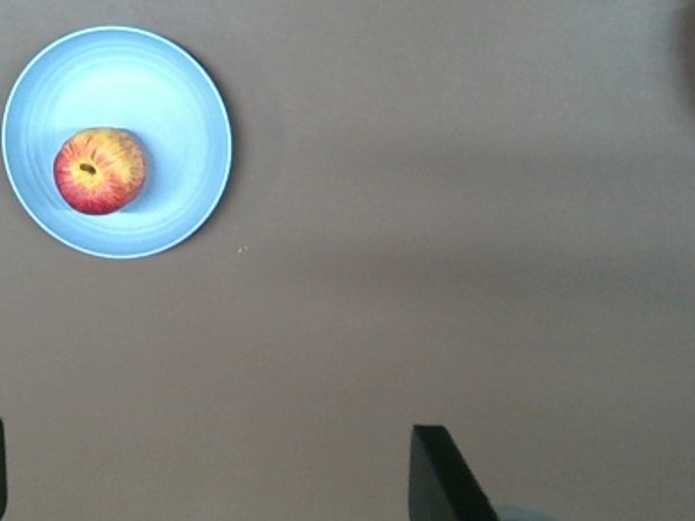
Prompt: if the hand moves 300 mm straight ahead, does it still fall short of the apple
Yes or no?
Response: Yes

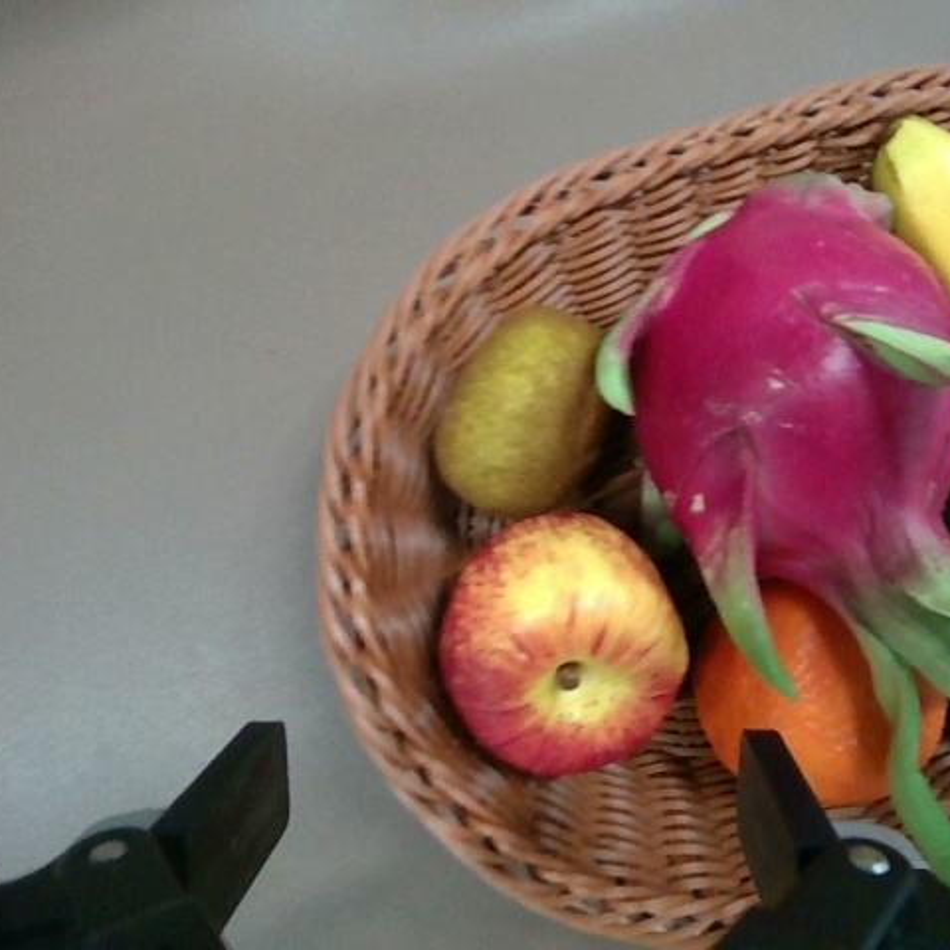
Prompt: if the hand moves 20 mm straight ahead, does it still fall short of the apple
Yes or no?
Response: Yes

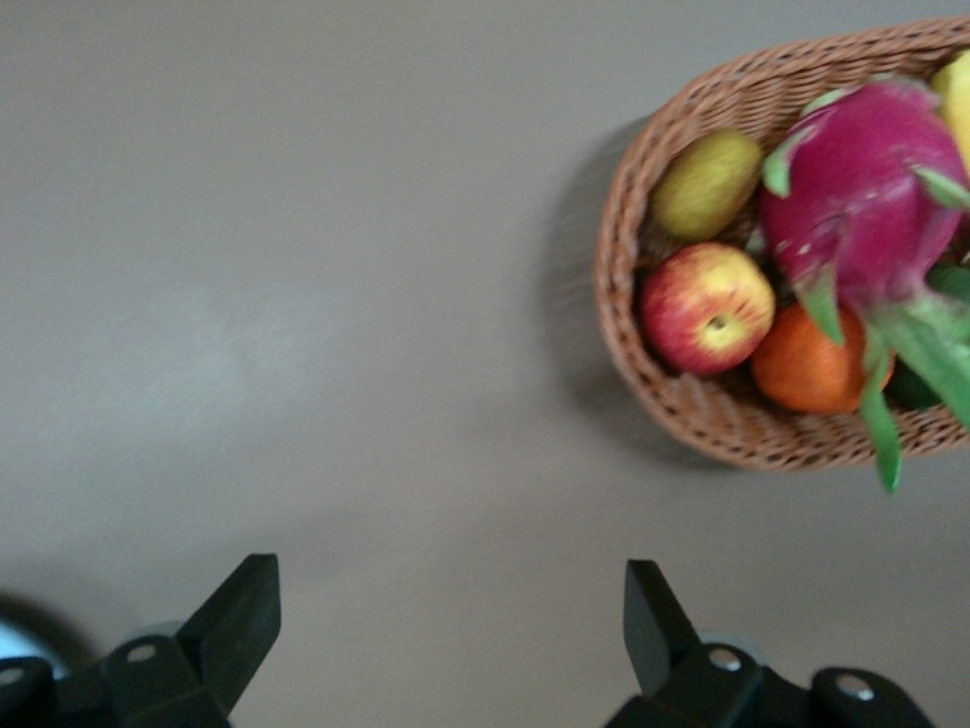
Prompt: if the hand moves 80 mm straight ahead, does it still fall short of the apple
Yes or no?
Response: Yes

